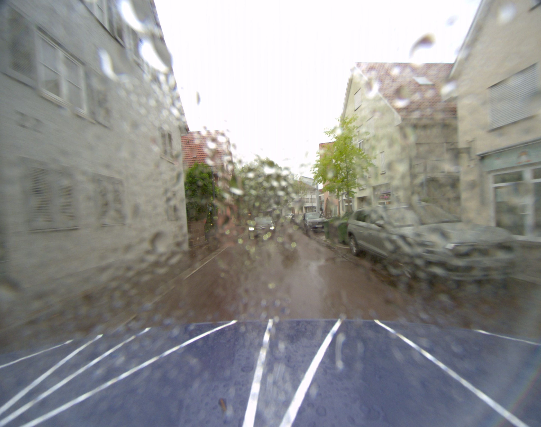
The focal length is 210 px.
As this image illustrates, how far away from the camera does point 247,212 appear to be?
4076 cm

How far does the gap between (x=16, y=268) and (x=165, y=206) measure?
4.97 metres

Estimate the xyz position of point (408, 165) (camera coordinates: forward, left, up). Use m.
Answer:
(11.97, -8.09, 2.81)

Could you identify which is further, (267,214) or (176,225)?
(267,214)

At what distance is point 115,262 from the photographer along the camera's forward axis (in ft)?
17.5

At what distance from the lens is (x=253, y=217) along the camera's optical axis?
4646 cm

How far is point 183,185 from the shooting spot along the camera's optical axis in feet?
34.0

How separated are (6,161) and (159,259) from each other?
4752 millimetres

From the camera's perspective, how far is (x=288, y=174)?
43413mm

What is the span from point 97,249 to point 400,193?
1408 cm

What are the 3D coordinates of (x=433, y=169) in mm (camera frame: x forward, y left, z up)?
(12217, -9750, 2620)

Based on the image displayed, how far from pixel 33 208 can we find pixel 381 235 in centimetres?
700

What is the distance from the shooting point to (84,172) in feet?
15.2

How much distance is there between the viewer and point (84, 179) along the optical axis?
4624mm

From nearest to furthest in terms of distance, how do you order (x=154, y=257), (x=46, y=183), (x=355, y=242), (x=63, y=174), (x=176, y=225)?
(x=46, y=183)
(x=63, y=174)
(x=355, y=242)
(x=154, y=257)
(x=176, y=225)

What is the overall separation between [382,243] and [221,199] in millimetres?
14548

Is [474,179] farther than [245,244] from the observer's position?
No

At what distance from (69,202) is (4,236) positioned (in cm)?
121

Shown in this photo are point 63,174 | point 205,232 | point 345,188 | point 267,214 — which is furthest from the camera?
point 267,214

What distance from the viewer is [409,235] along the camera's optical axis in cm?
433

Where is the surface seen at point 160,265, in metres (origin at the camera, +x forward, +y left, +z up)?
(7.16, 3.84, -1.83)

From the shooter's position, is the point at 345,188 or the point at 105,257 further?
the point at 345,188

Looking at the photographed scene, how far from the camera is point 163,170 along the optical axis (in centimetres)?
819
